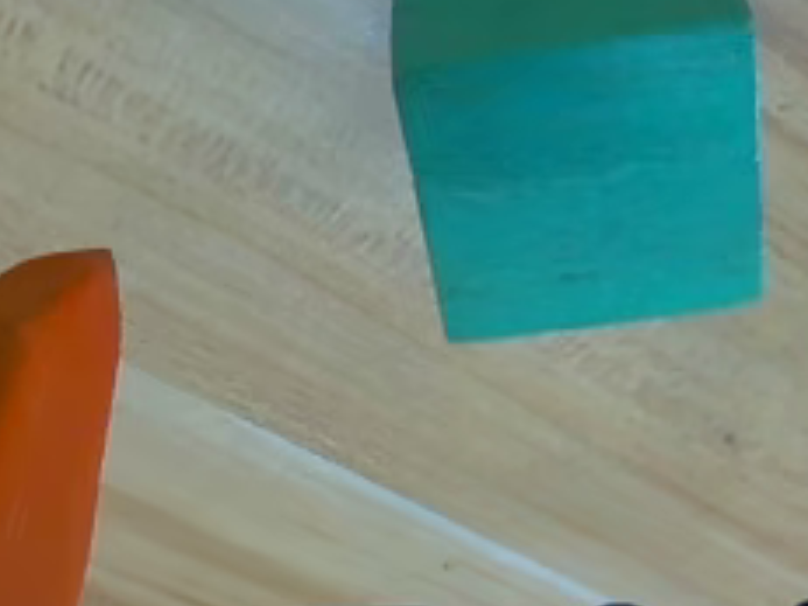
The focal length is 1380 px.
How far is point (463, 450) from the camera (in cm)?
24.0
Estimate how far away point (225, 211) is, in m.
0.211
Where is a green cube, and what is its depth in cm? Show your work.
Position in the image: (578, 113)
Edge pixels: (404, 138), (758, 91)
Size in the image = sqrt((758 - 404)^2 + (138 - 91)^2) = 357 px
Physical size: about 4.0 cm
Distance = focal length * physical size / size in the image = 1380 * 4.0 / 357 = 15.5 cm
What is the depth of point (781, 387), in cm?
23.3
